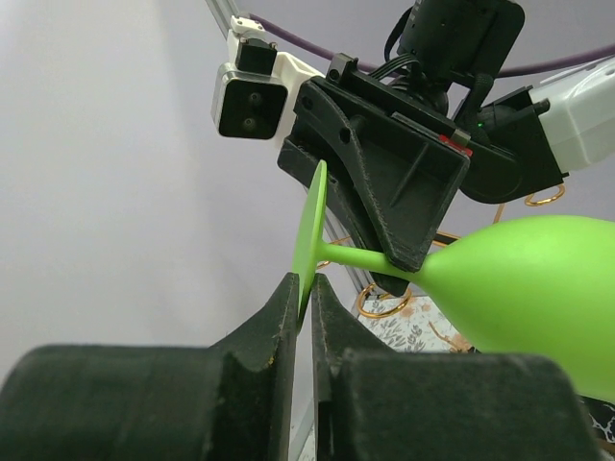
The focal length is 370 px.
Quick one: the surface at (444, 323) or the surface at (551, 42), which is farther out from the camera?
That would be the surface at (444, 323).
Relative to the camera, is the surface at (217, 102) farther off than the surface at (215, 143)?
No
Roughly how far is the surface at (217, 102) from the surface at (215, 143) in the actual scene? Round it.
Estimated: 15 inches.
